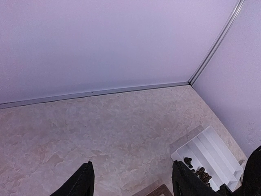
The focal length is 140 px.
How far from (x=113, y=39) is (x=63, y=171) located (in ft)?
1.289

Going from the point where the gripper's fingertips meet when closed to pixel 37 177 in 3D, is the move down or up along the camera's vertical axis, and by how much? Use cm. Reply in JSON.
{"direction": "down", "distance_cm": 13.3}

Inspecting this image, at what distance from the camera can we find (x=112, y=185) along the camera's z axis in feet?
1.011

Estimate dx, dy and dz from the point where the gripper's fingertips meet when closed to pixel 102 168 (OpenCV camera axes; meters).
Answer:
(-0.074, 0.127, 0.240)

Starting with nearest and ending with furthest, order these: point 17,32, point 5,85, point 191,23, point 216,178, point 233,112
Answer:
point 17,32 < point 5,85 < point 216,178 < point 191,23 < point 233,112

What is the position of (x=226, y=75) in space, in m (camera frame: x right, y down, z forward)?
(0.545, -0.131, 0.687)

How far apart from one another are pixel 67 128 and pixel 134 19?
0.376m

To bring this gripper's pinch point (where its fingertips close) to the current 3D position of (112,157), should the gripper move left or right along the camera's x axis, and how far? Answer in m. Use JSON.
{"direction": "left", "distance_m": 0.051}

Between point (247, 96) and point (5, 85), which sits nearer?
point (5, 85)

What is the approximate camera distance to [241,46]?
1.901ft

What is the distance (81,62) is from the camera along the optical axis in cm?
42.3

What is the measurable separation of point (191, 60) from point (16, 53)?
772 mm

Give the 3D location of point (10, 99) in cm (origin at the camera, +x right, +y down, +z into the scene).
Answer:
(-40.0, 0.5, 36.4)

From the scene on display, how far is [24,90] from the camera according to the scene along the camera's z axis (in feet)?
1.231

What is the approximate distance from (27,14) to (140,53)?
397 mm

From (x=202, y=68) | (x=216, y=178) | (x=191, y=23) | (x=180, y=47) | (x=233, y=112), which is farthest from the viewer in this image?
(x=202, y=68)

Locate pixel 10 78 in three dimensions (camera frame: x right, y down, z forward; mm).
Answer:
(-355, -58, 319)

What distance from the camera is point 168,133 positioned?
1.621 ft

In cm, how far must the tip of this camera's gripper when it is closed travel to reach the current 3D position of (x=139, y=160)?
31.6

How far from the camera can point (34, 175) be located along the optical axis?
0.252 meters

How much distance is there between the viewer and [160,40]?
1.682ft

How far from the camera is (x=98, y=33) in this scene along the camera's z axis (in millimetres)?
378

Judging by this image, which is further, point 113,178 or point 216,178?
point 216,178

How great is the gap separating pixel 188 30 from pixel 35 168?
28.04 inches

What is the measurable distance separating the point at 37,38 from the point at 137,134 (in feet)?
1.322

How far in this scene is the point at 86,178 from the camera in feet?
0.258

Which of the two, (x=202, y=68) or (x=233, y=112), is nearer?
(x=233, y=112)
